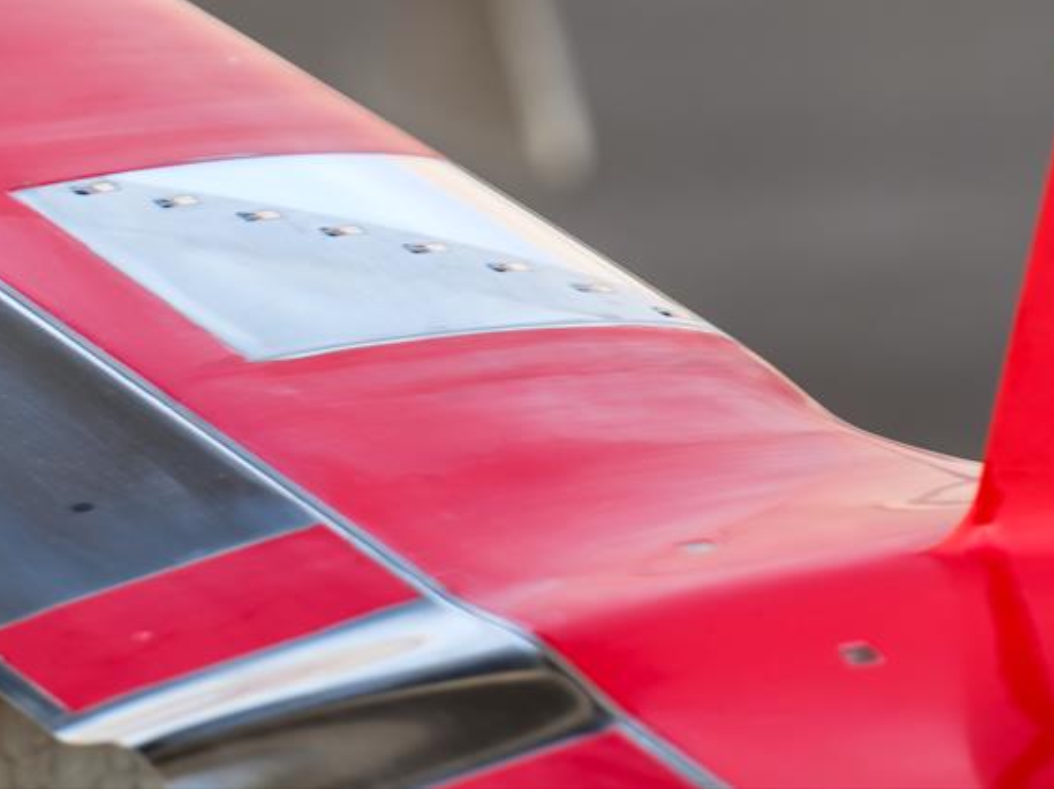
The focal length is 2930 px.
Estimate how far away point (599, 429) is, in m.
1.628
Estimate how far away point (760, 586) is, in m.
1.433
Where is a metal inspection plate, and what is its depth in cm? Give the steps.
Pixel: (344, 251)
Edges: (16, 195), (707, 325)
Span in pixels = sqrt((707 - 16)**2 + (325 - 195)**2) = 703 px
Real span ~ 42.0 cm
Depth = focal length * real span / span in pixels = 2930 * 42.0 / 703 = 175.0 cm
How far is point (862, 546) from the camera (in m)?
1.455
